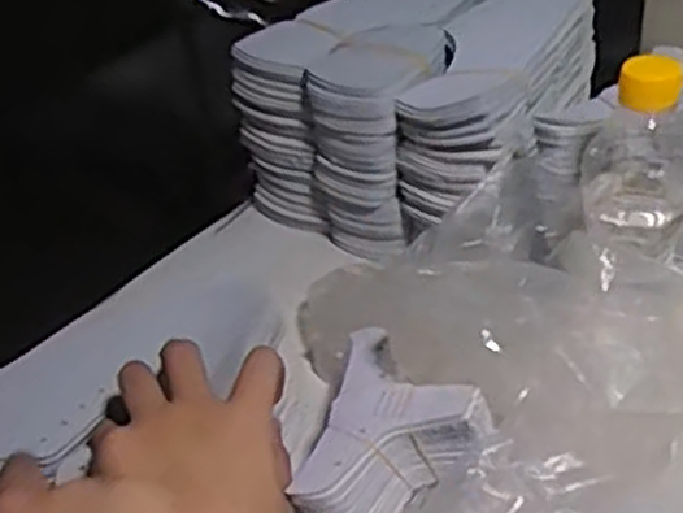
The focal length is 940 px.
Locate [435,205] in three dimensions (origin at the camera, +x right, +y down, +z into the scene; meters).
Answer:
(0.062, -0.033, 0.623)

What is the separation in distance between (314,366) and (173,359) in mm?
121

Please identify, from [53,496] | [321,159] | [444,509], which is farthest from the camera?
[321,159]

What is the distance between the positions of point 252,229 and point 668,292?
33.0 centimetres

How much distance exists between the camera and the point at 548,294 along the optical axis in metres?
0.54

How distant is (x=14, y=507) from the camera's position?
0.32 m

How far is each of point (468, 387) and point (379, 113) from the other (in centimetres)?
21.4

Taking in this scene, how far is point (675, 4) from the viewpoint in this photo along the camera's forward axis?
2.677 ft

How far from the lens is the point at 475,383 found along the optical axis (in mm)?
489

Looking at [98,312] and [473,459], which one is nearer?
[473,459]

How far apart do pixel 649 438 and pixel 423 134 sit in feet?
0.79

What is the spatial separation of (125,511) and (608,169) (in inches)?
13.88

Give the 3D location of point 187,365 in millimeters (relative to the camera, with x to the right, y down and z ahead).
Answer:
(-79, 56, 482)

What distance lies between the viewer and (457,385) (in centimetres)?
48.3

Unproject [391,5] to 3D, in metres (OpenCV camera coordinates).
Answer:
(0.037, -0.185, 0.705)

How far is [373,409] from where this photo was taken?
48.6cm

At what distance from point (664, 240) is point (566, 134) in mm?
87

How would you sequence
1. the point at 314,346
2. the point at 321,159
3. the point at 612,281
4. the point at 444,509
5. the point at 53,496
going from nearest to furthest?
the point at 53,496 < the point at 444,509 < the point at 612,281 < the point at 314,346 < the point at 321,159

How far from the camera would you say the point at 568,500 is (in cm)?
43.5

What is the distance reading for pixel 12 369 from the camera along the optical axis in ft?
1.78

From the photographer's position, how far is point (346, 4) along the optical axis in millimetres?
707

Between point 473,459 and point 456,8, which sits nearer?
point 473,459
